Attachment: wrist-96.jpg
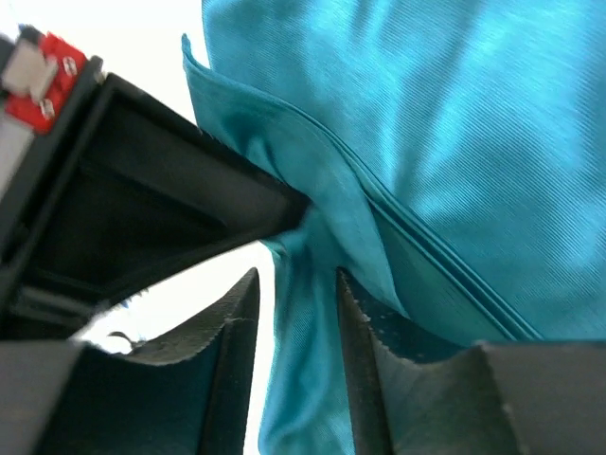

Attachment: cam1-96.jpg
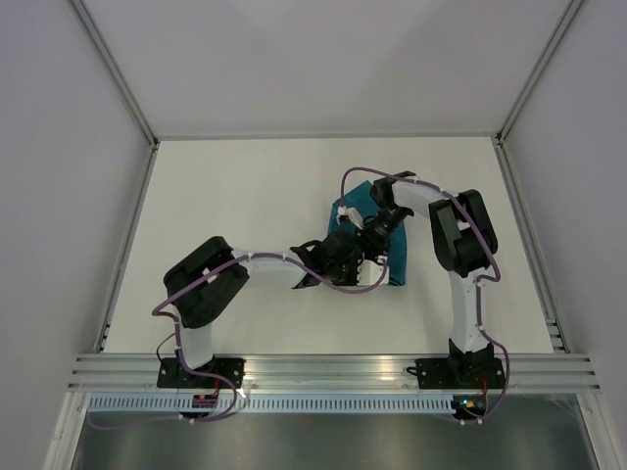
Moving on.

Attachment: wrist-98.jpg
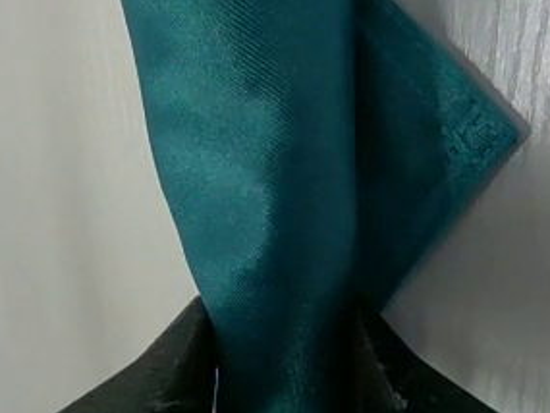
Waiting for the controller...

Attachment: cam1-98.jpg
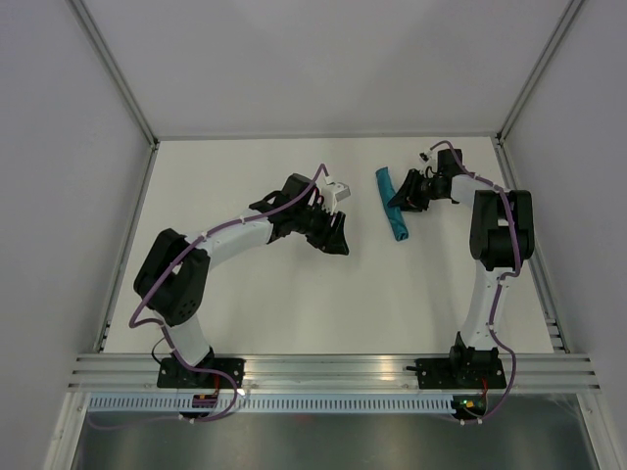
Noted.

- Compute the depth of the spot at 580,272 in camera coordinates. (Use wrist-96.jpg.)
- The z-distance from the camera to the spot at 580,272 is 3.7 inches.
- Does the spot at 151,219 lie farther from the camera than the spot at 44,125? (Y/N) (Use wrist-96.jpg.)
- Y.
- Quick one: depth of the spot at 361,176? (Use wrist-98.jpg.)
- The spot at 361,176 has a depth from the camera of 5.4 inches.
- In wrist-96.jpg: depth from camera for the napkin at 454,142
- In camera coordinates, the napkin at 454,142 has a depth of 4.1 inches.
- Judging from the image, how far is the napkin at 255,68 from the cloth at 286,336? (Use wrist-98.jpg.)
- As the crow flies, the napkin at 255,68 to the cloth at 286,336 is 1.8 inches.
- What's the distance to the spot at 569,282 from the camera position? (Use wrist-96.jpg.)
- The spot at 569,282 lies at roughly 3.9 inches from the camera.
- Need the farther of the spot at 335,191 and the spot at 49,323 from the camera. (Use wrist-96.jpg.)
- When the spot at 335,191 and the spot at 49,323 are compared by camera distance, the farther is the spot at 335,191.
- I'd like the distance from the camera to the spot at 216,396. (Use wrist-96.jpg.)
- The distance between the camera and the spot at 216,396 comes out to 3.0 inches.
